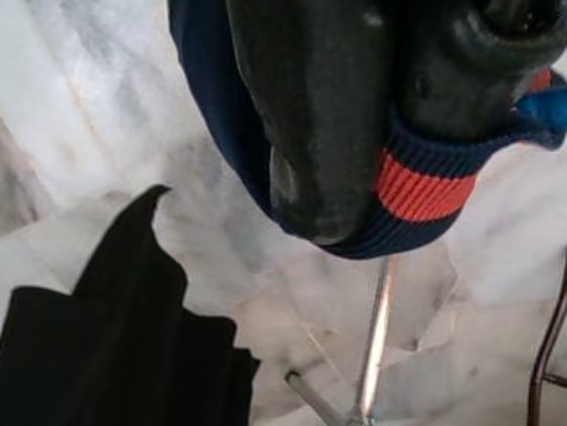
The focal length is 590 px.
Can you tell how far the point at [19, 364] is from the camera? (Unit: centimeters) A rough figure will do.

46

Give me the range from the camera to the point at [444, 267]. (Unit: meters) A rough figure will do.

0.94

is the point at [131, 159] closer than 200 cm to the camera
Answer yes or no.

Yes.

